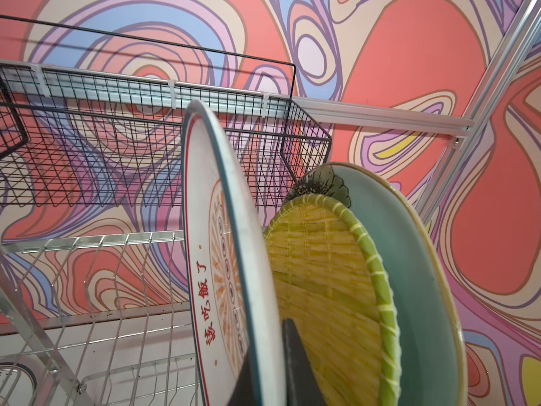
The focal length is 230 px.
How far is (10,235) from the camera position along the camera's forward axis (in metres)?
0.408

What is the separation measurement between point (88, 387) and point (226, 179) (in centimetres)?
55.0

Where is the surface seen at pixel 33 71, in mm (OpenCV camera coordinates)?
(-280, -146, 269)

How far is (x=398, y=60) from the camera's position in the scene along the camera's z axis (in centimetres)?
40.6

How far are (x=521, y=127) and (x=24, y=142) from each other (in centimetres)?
79.2

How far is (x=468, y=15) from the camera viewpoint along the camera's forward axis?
1.281 feet

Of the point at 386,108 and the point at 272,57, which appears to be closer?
the point at 272,57

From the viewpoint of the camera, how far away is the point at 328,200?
0.164 meters

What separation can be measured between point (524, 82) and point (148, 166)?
2.274 feet

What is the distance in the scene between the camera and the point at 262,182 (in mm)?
473

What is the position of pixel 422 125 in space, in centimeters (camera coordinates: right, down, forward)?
(29.3, -14.1, 43.7)

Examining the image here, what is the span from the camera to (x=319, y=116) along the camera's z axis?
38.2cm

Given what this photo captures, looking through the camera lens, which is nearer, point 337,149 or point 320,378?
point 320,378

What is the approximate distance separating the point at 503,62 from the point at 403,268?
1.822 feet

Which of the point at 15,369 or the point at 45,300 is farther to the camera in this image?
the point at 45,300

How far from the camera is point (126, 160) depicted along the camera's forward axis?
0.392m

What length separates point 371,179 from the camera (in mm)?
137

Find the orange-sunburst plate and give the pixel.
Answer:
(219,246)
